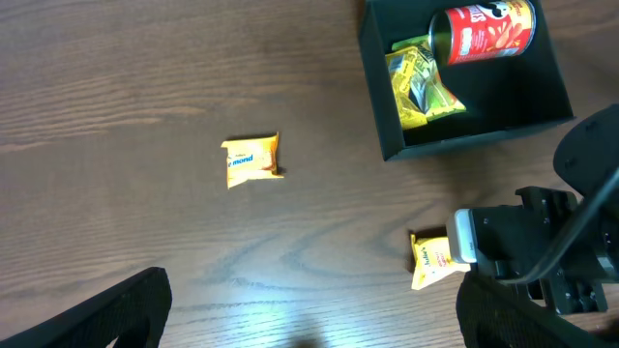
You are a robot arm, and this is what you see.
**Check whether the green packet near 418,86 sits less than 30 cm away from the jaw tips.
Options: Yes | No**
No

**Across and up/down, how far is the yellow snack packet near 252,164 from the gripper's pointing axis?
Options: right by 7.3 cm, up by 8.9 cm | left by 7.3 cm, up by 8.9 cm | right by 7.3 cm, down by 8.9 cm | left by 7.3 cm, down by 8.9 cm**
left by 7.3 cm, down by 8.9 cm

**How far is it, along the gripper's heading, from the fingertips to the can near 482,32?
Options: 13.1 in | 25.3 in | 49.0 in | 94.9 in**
13.1 in

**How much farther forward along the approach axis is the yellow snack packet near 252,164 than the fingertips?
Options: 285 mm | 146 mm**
285 mm

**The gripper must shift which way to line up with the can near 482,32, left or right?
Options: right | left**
right

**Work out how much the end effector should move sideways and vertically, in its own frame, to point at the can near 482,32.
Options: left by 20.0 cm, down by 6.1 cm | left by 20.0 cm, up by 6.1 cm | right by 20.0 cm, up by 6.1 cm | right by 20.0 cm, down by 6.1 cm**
right by 20.0 cm, up by 6.1 cm

